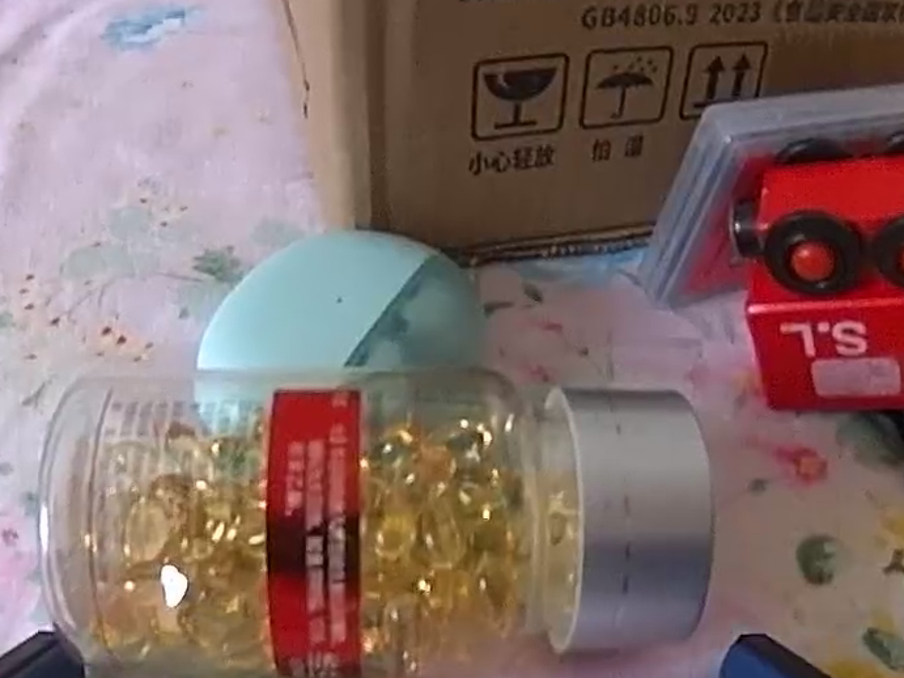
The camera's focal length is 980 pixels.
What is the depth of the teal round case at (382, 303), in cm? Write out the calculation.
Physical size ≈ 5.0 cm
Edge pixels: (221, 303), (479, 303)
Size in pixels = 479 − 221 = 258 px
Depth = focal length × physical size ÷ size in pixels = 980 × 5.0 ÷ 258 = 19.0 cm
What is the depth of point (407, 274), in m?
0.186
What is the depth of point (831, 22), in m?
0.192
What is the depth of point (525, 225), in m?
0.216
